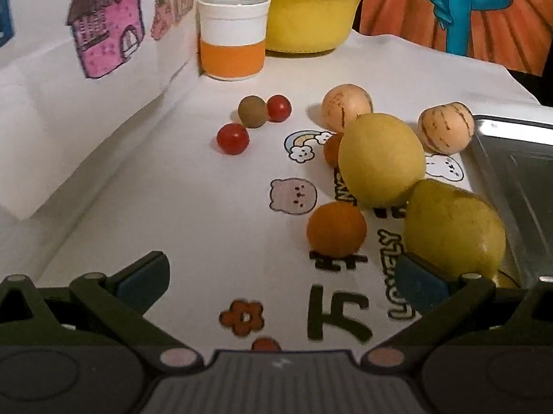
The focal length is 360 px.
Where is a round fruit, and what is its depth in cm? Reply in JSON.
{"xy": [380, 162], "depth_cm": 20.3}
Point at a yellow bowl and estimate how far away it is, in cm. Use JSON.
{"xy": [306, 22], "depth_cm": 43.2}
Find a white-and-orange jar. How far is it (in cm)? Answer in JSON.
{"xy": [232, 11], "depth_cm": 35.4}
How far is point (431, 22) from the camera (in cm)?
79.6
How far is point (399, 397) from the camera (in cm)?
4.8
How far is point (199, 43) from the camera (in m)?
0.41
